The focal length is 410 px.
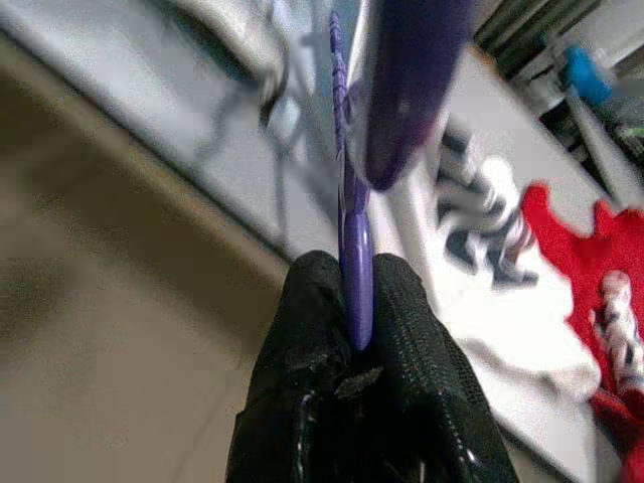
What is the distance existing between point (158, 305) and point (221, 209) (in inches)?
28.98

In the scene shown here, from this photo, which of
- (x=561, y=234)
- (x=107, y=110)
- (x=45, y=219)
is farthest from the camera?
(x=45, y=219)

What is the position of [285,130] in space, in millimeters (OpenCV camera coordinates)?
(-20, -61, 227)

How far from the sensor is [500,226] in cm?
27.4

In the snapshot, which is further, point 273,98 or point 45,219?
point 45,219

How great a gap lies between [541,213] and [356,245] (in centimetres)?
42.8

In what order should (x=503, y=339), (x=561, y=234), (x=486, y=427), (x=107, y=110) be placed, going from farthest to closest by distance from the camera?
(x=561, y=234) > (x=503, y=339) > (x=107, y=110) > (x=486, y=427)

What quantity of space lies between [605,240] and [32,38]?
58.2 centimetres

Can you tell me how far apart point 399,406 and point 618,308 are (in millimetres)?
433

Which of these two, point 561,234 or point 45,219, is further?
point 45,219

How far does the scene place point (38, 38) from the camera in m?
0.174

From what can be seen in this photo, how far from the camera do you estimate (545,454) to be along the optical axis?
0.235m

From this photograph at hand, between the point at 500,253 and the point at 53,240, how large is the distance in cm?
86.4

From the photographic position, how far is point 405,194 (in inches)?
8.99

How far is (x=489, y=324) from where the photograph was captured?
9.66 inches

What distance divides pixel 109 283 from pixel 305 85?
0.767 meters

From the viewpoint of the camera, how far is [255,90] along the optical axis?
23.4cm

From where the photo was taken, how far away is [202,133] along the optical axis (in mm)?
202

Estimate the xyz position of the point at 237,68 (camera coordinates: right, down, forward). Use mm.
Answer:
(-47, -97, 228)

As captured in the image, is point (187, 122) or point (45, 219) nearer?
point (187, 122)

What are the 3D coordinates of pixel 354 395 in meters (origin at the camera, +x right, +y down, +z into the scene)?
(0.005, 0.024, 0.062)

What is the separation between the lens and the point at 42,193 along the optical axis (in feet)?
2.757

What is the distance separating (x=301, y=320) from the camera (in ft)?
0.219
